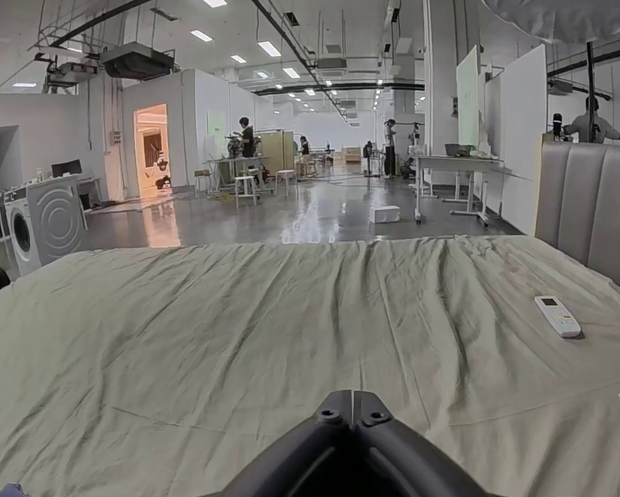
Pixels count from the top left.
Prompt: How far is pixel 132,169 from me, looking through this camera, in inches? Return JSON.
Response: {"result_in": 270.9}

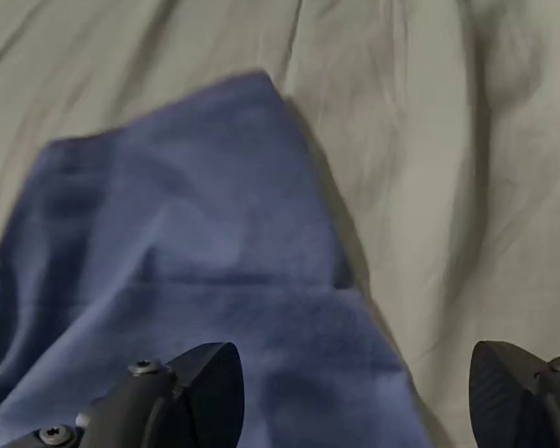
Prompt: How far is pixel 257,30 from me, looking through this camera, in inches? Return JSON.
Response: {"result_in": 8.2}

